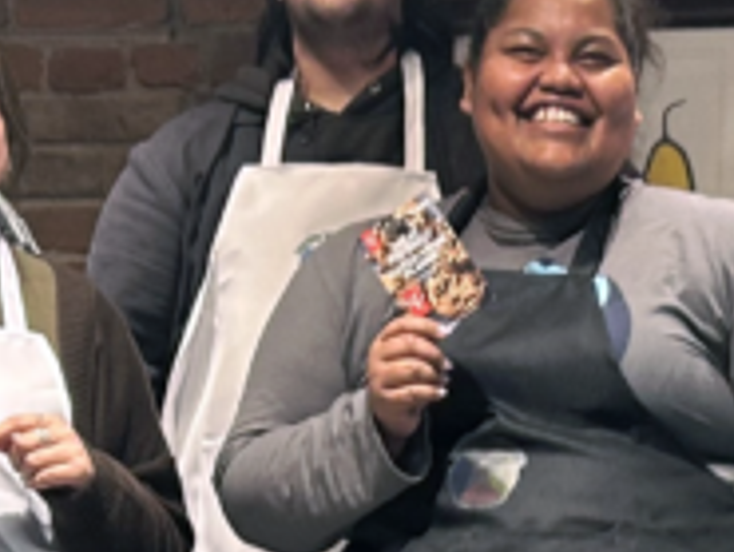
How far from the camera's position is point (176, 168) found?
394 cm

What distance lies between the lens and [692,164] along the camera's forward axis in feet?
14.7

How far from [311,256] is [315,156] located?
1.45 ft

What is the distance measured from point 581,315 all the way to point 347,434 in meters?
0.30

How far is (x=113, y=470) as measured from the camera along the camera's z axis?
337 centimetres

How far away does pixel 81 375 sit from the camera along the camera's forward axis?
3510mm

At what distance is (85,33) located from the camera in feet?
15.6

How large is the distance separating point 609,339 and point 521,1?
1.34 feet

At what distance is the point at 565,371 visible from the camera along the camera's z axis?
10.7 ft

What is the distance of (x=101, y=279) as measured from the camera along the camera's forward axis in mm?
3934

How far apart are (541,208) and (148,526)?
589 millimetres

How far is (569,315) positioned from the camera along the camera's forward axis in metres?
3.28

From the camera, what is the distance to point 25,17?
4.79 meters

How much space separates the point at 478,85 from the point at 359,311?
299mm

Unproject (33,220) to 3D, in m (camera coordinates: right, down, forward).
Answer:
(-0.54, -0.09, 4.78)

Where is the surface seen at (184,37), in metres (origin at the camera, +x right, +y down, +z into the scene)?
(-0.29, -0.39, 4.72)

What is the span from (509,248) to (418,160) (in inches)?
18.5

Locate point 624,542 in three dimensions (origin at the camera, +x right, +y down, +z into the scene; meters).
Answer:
(0.29, 0.30, 3.22)
